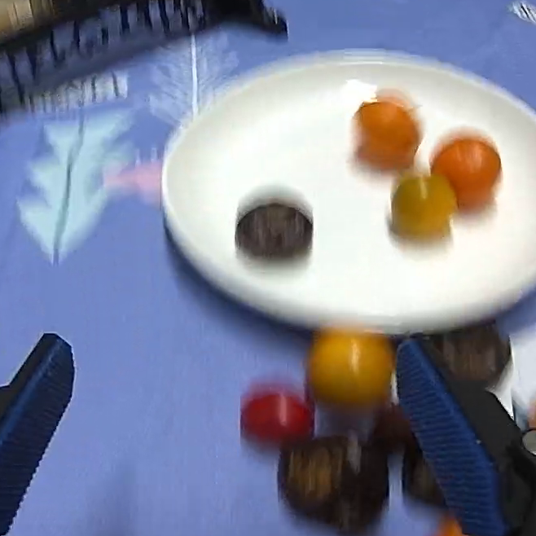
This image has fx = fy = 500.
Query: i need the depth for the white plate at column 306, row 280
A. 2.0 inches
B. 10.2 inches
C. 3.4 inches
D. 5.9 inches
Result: B. 10.2 inches
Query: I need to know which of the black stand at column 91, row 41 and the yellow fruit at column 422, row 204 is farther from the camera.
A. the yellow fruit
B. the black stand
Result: B. the black stand
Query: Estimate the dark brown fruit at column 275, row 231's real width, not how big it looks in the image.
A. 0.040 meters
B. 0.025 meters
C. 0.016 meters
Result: A. 0.040 meters
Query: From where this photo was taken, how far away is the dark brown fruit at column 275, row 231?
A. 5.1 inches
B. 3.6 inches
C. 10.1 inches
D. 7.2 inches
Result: C. 10.1 inches
